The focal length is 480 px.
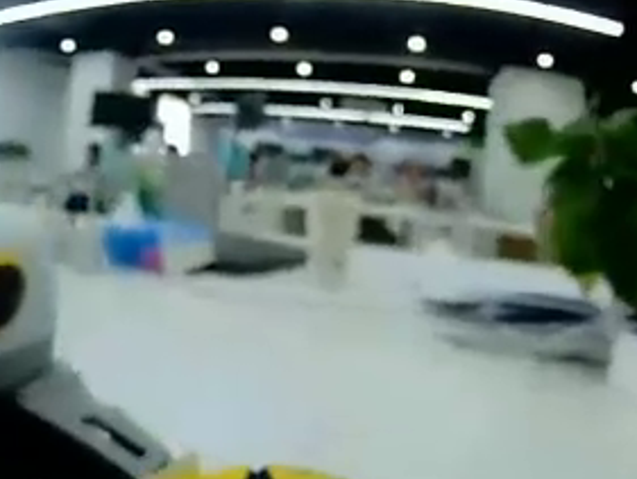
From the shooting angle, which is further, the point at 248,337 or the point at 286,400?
the point at 248,337

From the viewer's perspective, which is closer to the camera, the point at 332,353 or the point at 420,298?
the point at 332,353

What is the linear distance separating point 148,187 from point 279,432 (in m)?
0.906

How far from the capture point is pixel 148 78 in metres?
5.586

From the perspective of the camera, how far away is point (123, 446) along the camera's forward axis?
0.482ft

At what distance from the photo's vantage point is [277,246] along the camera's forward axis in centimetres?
85.0

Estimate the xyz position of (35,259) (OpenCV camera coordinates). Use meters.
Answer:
(-0.086, 0.006, 0.128)

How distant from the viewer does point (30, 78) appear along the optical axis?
500.5 cm

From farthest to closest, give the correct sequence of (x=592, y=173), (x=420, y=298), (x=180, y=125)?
(x=180, y=125)
(x=420, y=298)
(x=592, y=173)

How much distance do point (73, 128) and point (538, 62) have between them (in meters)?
5.972

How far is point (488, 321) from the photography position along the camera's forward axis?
518mm

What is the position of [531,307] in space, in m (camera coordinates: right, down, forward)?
(0.258, 0.079, 0.537)

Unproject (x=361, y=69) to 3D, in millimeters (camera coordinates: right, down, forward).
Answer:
(559, -2044, 5573)

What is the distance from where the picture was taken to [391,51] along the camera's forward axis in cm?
553.7

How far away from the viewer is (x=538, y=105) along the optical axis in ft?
16.489

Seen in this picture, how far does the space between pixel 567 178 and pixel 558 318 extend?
19.1 cm

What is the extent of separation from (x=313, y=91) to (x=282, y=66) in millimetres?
501

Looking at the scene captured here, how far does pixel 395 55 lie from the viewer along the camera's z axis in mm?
5527

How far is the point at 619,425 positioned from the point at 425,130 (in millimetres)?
5514

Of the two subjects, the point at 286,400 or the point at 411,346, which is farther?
the point at 411,346

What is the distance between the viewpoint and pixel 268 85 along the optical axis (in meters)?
5.547

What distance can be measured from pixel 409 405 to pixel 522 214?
16.232 feet

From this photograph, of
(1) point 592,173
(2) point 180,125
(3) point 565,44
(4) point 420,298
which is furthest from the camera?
(2) point 180,125
